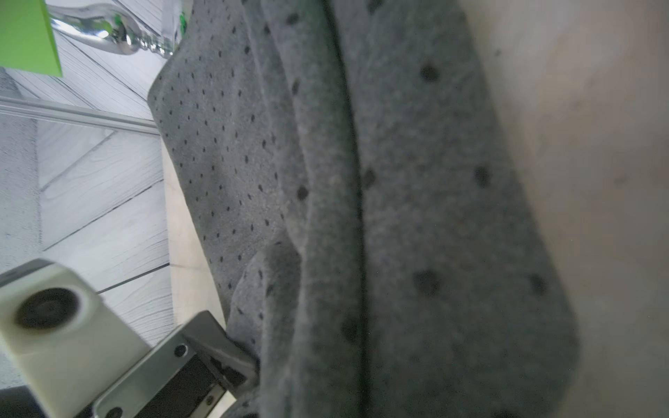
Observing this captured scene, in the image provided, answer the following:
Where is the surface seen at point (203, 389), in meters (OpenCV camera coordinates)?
(-0.082, 0.103, 0.150)

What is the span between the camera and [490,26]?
0.190 feet

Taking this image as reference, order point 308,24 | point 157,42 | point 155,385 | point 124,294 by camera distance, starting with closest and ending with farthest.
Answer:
1. point 308,24
2. point 155,385
3. point 157,42
4. point 124,294

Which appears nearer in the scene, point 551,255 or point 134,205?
point 551,255

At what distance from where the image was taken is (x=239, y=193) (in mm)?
154

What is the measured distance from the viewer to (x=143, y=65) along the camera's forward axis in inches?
18.63

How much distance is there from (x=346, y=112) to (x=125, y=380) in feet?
0.562

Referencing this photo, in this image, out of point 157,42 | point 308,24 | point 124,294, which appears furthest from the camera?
point 124,294

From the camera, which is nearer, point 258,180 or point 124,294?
point 258,180

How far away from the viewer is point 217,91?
0.537ft

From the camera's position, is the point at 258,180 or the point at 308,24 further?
the point at 258,180

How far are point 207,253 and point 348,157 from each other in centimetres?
16.6

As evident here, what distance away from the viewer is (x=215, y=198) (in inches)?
7.00

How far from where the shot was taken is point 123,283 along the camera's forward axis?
555mm

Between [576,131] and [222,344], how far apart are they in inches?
6.75

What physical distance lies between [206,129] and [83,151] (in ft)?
2.055

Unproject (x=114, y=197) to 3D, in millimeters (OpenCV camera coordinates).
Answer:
(-531, -47, 573)

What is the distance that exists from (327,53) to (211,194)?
0.480 feet

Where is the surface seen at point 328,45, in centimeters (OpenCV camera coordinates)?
(-0.1, -4.8, 7.0)

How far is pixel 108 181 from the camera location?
0.572 metres

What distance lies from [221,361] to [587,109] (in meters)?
0.174

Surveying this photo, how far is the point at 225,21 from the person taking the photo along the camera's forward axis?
154mm

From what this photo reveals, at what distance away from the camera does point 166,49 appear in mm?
309
